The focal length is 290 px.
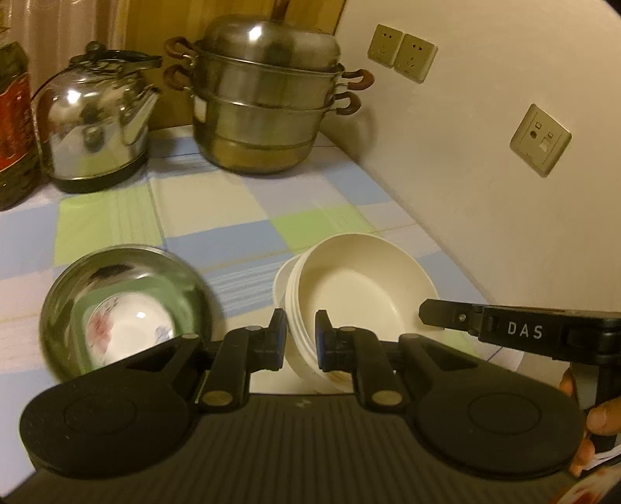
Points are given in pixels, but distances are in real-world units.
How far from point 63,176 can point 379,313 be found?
51.4cm

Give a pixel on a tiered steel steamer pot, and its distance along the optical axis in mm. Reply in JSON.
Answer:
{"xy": [267, 104], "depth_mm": 426}

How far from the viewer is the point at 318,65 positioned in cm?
41.3

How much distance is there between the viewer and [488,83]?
1.189 feet

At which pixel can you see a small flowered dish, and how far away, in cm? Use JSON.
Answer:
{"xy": [128, 329], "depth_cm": 27.5}

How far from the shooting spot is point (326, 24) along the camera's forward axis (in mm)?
576

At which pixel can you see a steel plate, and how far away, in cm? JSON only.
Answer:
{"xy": [68, 304], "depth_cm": 24.9}

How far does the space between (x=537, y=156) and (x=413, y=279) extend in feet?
1.166

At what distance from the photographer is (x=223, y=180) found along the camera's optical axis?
1.650 ft

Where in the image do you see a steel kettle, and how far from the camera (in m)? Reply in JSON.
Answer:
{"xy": [97, 119], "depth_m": 0.338}

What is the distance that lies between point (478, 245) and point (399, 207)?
189mm

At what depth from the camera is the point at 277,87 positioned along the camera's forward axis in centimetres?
40.8

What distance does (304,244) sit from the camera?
443 mm

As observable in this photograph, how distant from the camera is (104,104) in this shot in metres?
0.332

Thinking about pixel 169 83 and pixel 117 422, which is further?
pixel 169 83

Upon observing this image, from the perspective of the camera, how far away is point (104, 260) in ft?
0.977

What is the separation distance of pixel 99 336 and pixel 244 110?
387mm

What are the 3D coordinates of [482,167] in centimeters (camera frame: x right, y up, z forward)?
(31.7, 13.9, 42.8)

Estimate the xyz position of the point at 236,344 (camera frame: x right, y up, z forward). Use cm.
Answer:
(-2.2, -3.3, 9.1)

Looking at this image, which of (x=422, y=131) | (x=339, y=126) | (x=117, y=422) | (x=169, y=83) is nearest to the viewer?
(x=117, y=422)

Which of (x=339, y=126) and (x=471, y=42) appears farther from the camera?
(x=339, y=126)
